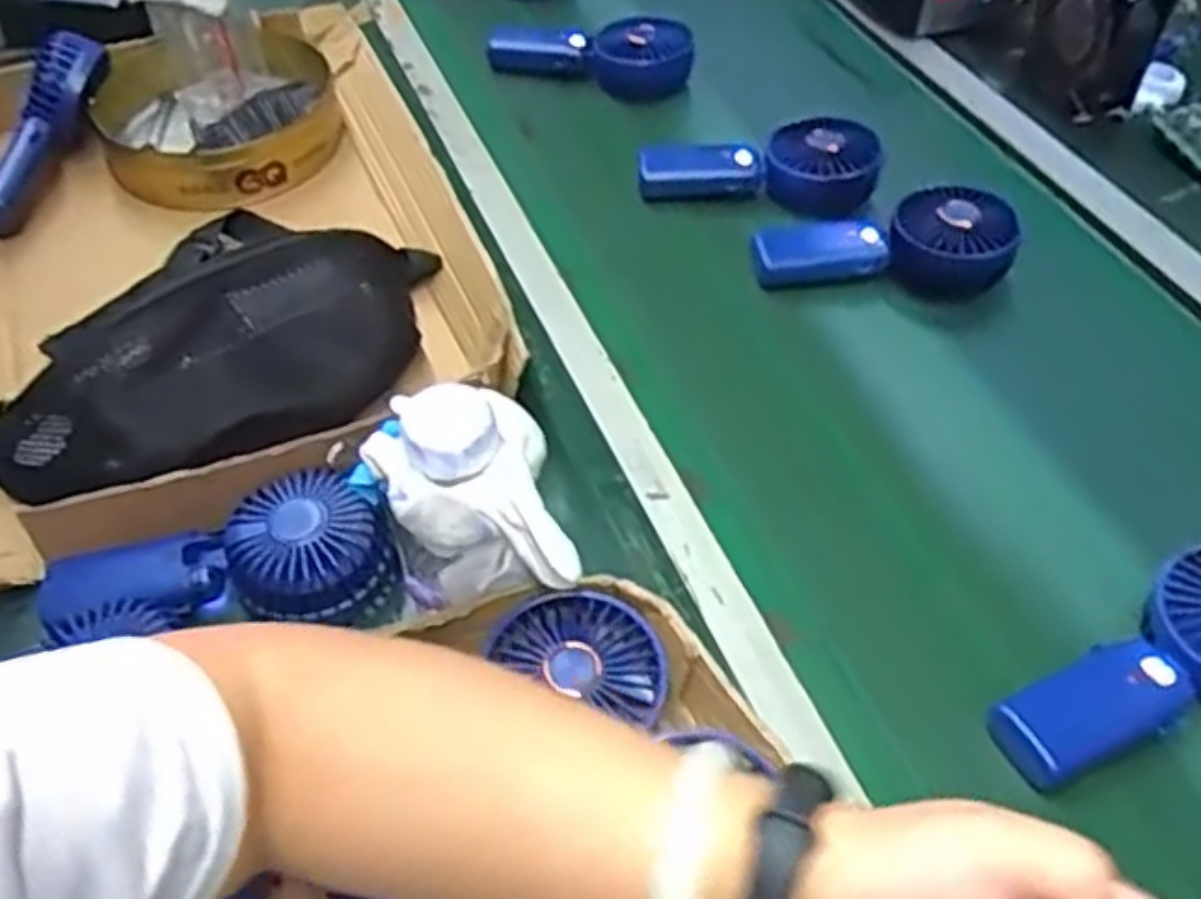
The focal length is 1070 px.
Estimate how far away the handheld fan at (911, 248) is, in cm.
77.0
